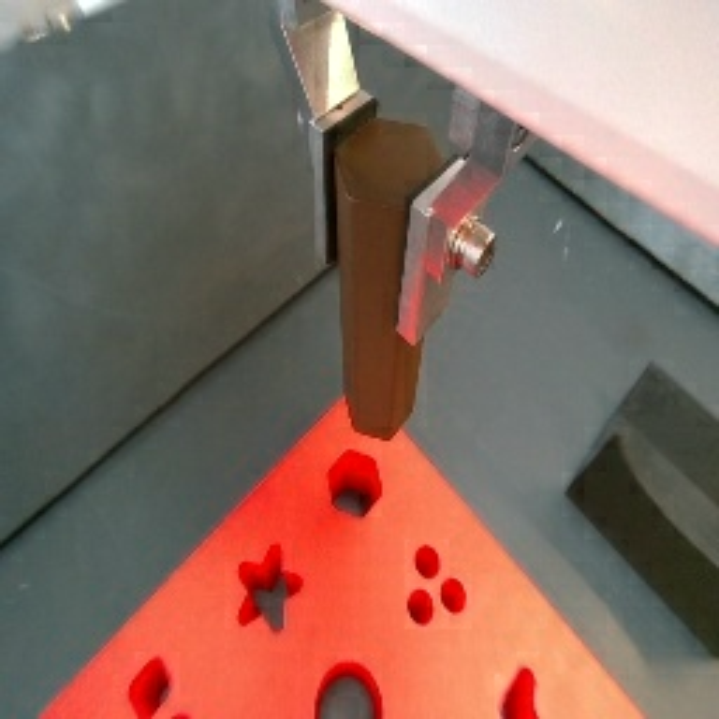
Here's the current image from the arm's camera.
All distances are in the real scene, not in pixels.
distance the spot at pixel 18,537 to the spot at pixel 388,405 ... 29 cm
the spot at pixel 335,695-to-spot at pixel 18,537 depth gap ... 4 cm
real distance the spot at pixel 467,613 to the spot at pixel 565,254 ... 31 cm
the spot at pixel 565,254 minus the spot at pixel 242,110 depth ... 9 cm
range to the spot at pixel 388,405 ... 18 cm
distance the spot at pixel 391,669 to the spot at pixel 335,695 ... 5 cm
